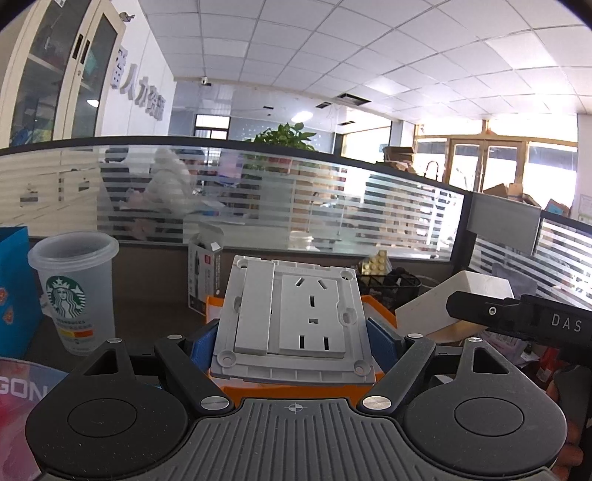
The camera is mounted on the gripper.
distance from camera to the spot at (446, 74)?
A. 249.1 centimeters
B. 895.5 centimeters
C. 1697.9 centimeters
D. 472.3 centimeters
A

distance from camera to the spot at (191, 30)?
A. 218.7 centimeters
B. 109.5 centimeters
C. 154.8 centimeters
A

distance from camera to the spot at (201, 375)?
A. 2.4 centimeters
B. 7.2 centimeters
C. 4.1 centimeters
B

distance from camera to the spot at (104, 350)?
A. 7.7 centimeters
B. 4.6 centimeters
A

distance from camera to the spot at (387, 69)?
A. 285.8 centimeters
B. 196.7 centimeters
A

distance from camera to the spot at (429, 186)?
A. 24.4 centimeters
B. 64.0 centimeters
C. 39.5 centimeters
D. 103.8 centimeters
B

